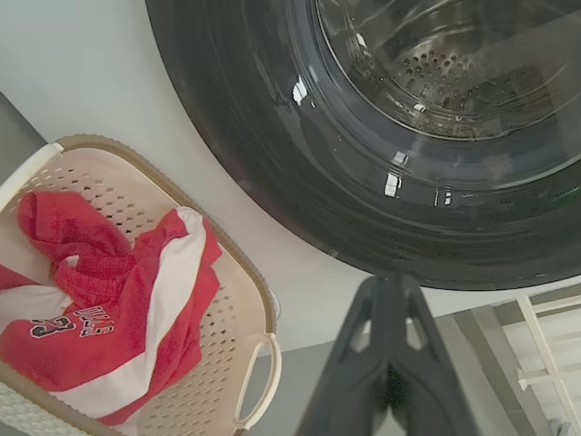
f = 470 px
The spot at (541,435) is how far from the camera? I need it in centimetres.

approx. 174.3 centimetres

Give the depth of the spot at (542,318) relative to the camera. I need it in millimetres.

approx. 1624 millimetres

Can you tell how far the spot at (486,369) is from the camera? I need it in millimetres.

approx. 1639 millimetres

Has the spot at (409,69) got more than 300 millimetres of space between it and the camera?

yes

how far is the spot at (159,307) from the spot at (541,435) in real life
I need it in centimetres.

approx. 194.3 centimetres

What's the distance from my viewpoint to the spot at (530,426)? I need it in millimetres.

approx. 1691 millimetres

